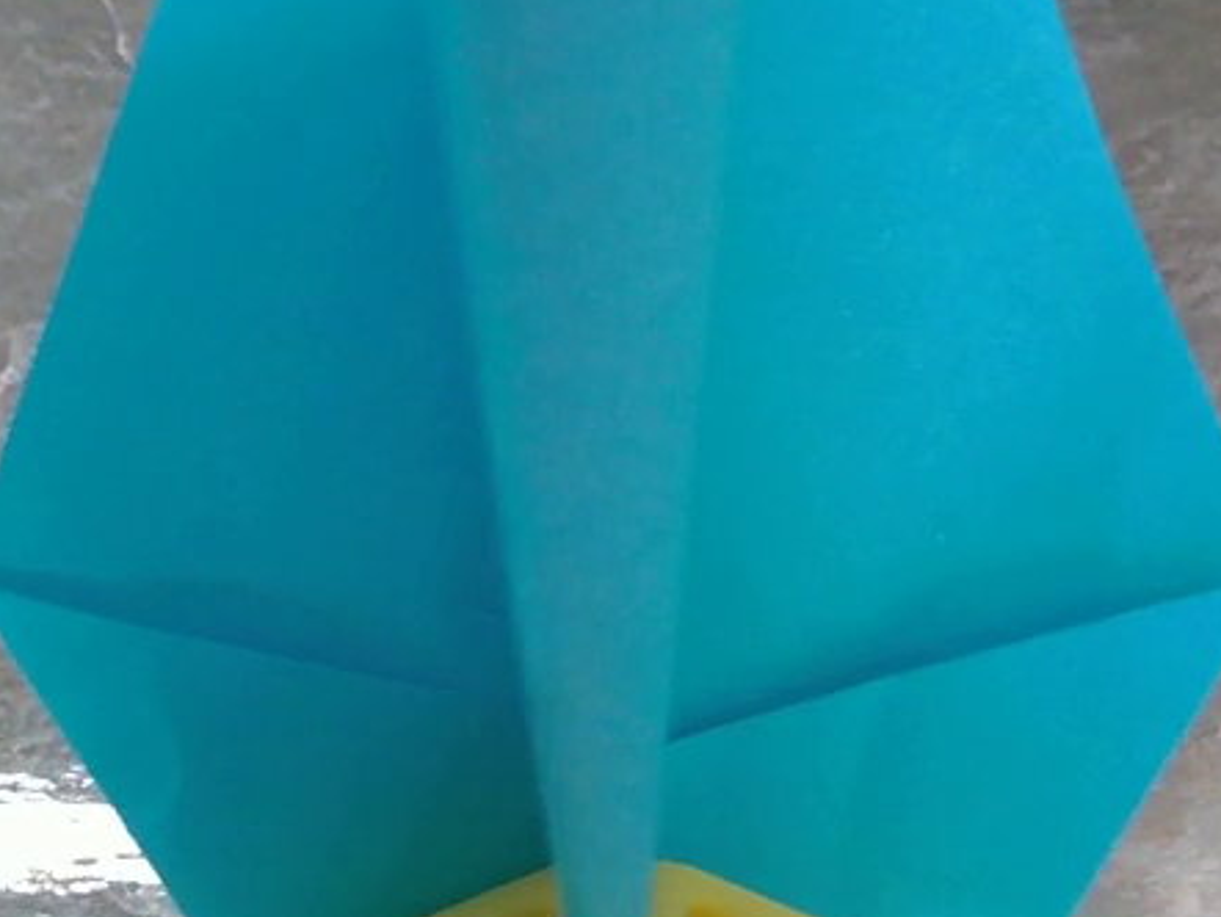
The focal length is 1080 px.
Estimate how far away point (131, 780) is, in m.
0.09
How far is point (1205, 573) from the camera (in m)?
0.09
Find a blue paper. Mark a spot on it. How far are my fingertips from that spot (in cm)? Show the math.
Where the fingertips would meet: at (628, 913), depth: about 9.3 cm
Blue paper: at (617, 418), depth: about 8.7 cm
Ahead = object depth - fingertip depth = 8.7 - 9.3 = -0.6 cm
Right of the fingertips: about -0.1 cm
Down from the fingertips: about -4.2 cm
Straight-line distance = sqrt(ahead^2 + right^2 + down^2) = sqrt((-0.6)^2 + (-0.1)^2 + (-4.2)^2) = 4.2 cm
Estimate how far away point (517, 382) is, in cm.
8.6
